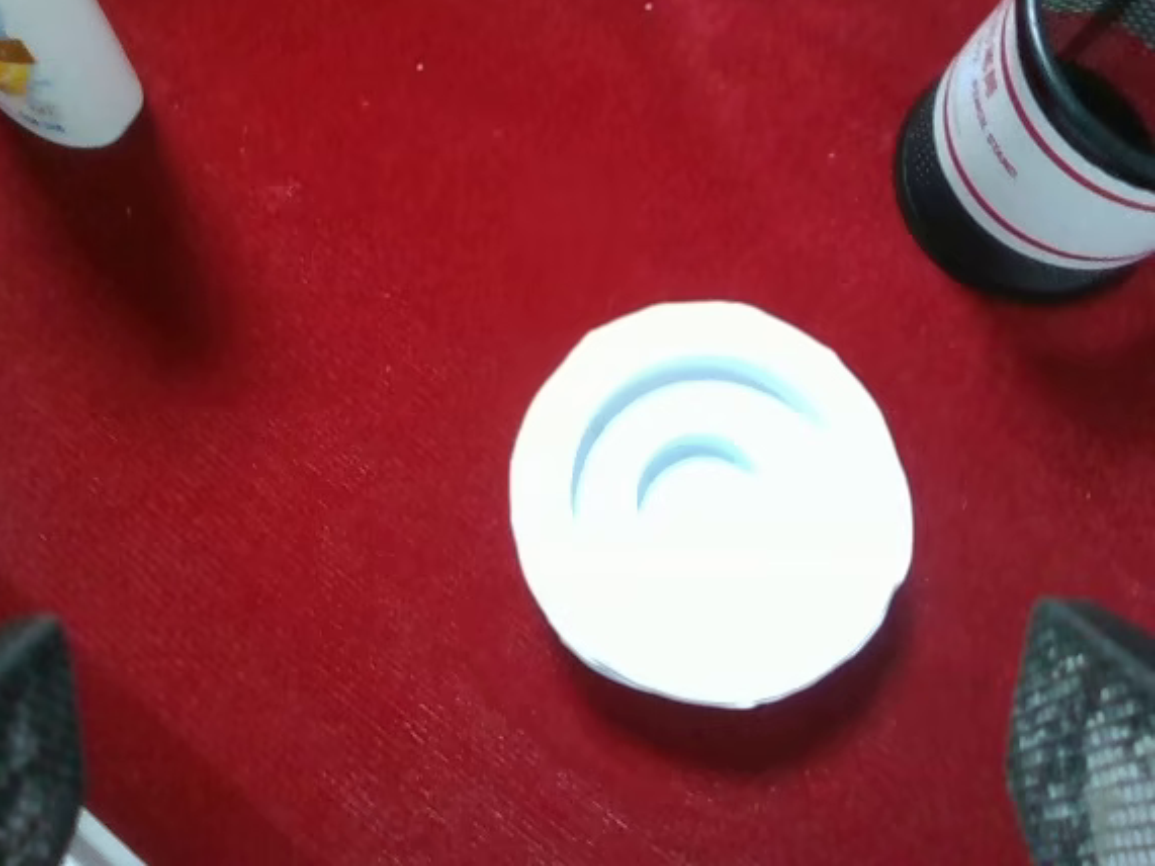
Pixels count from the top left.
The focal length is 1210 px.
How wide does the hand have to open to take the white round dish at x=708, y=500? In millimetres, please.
Approx. 104 millimetres.
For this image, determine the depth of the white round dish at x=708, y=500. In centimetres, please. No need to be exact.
Approx. 33 centimetres.
